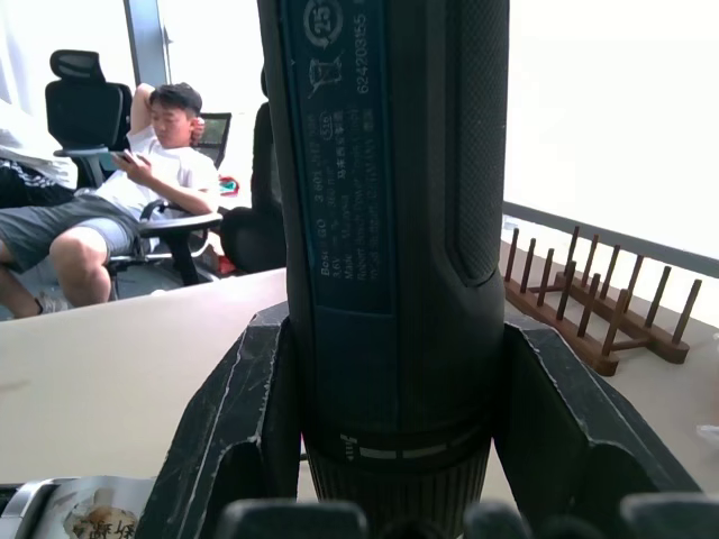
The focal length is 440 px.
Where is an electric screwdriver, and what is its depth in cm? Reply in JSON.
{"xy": [388, 89], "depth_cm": 5.7}
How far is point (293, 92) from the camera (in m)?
0.06
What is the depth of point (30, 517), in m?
0.20
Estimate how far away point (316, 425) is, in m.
0.08
